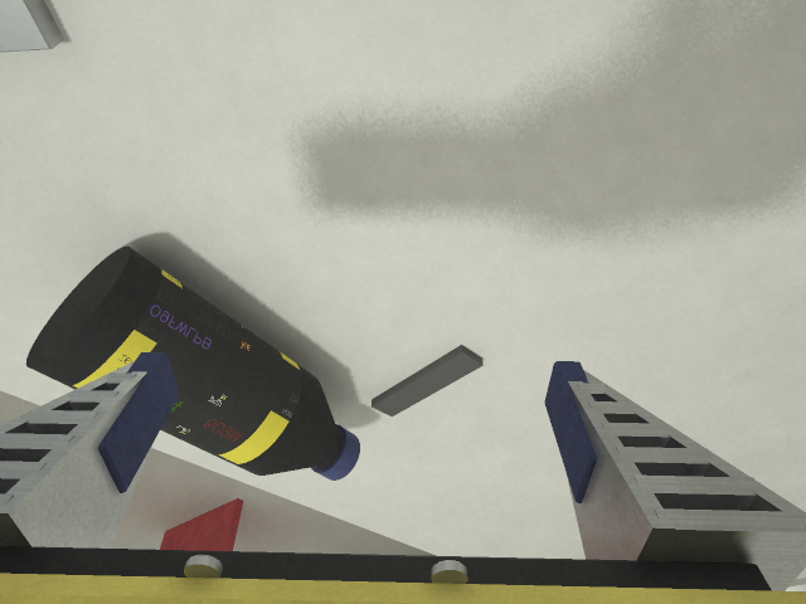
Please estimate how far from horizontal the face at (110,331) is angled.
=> 48 deg
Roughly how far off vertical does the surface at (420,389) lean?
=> 90 deg
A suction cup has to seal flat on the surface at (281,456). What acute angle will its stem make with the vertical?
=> 25 deg
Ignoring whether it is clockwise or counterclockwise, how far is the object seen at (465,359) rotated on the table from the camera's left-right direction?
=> 46 deg
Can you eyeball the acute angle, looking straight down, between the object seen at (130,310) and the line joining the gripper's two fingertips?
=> 54 deg
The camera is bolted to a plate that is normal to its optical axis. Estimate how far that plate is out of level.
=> 46 deg
